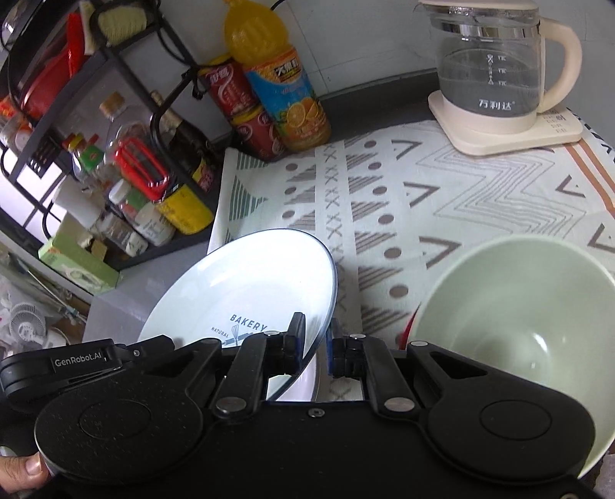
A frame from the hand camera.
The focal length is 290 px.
1. What distance separates the pale green bowl located at (x=515, y=307) from the camera?
Options: 1.4 inches | 6.3 inches | 3.0 inches | 13.1 inches
6.3 inches
2. Is the point at (x=521, y=428) located more distant from the camera compared to the point at (x=168, y=162)?
Options: Yes | No
No
3. Which of the patterned cloth located at (x=441, y=200) or the point at (x=208, y=318) is the shorter distance from the camera?
Options: the point at (x=208, y=318) | the patterned cloth located at (x=441, y=200)
the point at (x=208, y=318)
4. What depth does the camera see the point at (x=381, y=359) at?
Options: 3.2 inches | 1.6 inches
3.2 inches
